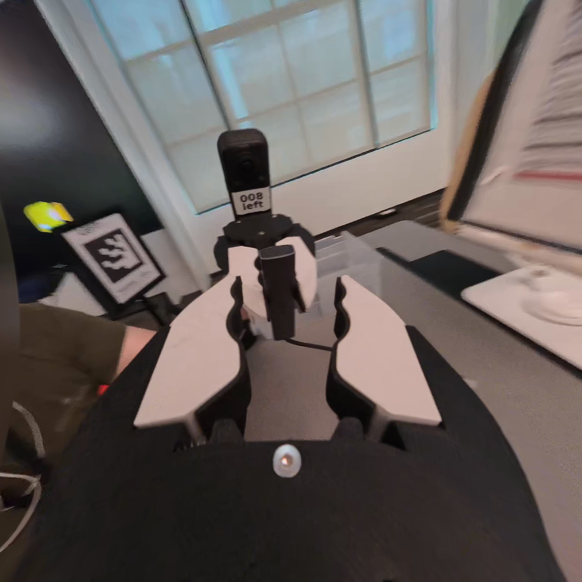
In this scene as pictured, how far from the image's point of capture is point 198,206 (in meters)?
2.80

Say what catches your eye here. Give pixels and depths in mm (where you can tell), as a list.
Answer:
- white tray [519,315]: 382 mm
- hub [279,292]: 161 mm
- clear box [343,255]

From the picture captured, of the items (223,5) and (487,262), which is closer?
(487,262)

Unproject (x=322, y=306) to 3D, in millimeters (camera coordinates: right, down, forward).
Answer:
(68, 33, 525)

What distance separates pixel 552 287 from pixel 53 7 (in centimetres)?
337.0

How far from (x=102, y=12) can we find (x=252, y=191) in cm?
323.5

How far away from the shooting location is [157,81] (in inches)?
90.04

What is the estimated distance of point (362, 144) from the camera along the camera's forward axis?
283.2 cm

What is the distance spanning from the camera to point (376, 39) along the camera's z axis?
245.3 centimetres

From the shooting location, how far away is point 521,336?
35.7cm

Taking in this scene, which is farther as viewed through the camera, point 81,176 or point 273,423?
point 81,176

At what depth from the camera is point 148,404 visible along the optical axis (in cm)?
6.5

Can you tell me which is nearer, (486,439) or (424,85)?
(486,439)

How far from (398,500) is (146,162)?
3091 millimetres

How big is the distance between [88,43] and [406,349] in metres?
3.36

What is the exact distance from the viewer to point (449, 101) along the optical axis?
273.0cm

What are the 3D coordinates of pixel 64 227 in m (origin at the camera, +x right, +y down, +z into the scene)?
(-0.666, -0.185, 0.717)

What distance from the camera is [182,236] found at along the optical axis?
8.737 ft
